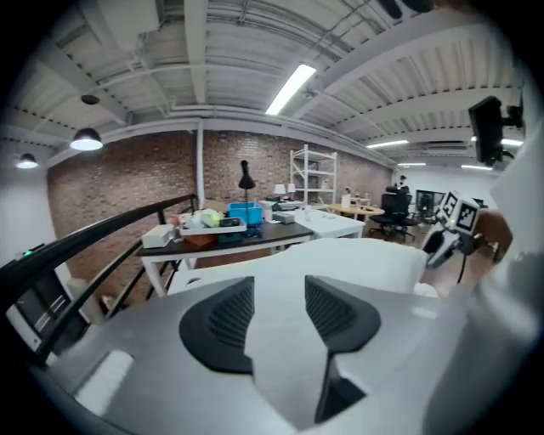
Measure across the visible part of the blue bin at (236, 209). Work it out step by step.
Real size: about 29.2 cm
Edges: (228, 213), (262, 213)
Size in the image = 262 - 228 = 34 px
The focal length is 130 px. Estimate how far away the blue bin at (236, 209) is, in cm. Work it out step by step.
Distance from the camera = focal length * real size / size in the image = 130 * 29.2 / 34 = 111.6 cm
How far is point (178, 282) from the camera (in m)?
0.37
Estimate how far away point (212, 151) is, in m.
2.43
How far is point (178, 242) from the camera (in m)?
0.71
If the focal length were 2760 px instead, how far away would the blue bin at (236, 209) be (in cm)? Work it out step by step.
Distance from the camera = focal length * real size / size in the image = 2760 * 29.2 / 34 = 2370.4 cm
